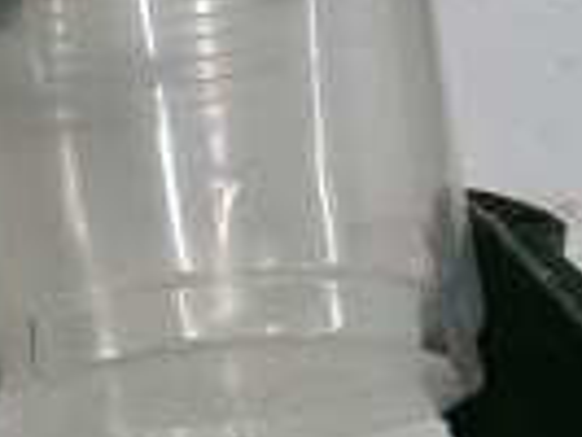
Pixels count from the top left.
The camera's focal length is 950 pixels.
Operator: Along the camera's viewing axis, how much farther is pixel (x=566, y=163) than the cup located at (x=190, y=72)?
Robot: 9 inches.
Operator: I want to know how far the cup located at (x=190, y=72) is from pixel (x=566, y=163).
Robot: 10 inches.
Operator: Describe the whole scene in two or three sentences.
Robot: A clear plastic cup with ridges fills most of the view, with bright streaks of light reflecting along its side. A black object sits at the lower right, partly behind the cup. The background at the upper right is a plain, pale surface, and the image is somewhat blurry.
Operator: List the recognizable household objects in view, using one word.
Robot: Cup
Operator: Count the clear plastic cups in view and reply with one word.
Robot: One
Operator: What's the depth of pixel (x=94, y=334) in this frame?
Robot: 3 inches.
